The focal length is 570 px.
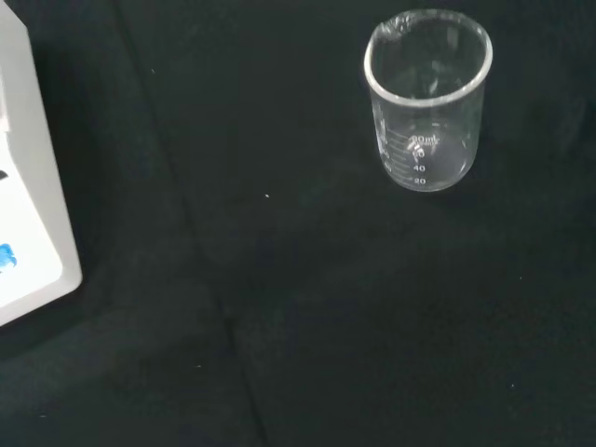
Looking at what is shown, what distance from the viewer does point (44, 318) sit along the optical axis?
310 mm

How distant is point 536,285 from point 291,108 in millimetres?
171

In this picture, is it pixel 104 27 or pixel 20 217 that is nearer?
pixel 20 217

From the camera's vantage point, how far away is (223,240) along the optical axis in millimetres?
311

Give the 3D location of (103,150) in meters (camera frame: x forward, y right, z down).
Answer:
(0.360, -0.124, -0.047)

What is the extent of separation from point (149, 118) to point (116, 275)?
108 mm

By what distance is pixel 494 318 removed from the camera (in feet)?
0.857

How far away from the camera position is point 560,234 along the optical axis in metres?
0.274

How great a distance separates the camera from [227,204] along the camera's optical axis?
0.321m

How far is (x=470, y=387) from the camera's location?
249 millimetres

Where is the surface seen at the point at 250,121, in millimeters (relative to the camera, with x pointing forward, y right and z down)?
(347, -30, -63)

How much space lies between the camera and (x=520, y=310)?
10.25 inches

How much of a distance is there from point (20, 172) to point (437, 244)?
22.0 centimetres

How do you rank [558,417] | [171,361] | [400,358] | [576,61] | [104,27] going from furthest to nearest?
[104,27]
[576,61]
[171,361]
[400,358]
[558,417]

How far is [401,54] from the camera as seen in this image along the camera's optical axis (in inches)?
10.49

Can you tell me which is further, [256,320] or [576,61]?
[576,61]

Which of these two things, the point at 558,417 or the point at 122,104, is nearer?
the point at 558,417

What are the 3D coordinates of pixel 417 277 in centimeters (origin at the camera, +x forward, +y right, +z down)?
(27.8, 5.7, 2.6)

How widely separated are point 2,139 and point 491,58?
0.249 meters

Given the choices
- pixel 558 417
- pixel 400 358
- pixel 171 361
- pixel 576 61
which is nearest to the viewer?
pixel 558 417

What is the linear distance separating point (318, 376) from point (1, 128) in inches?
8.45

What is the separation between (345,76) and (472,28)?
11.0 centimetres

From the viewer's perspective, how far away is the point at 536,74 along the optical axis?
1.049ft
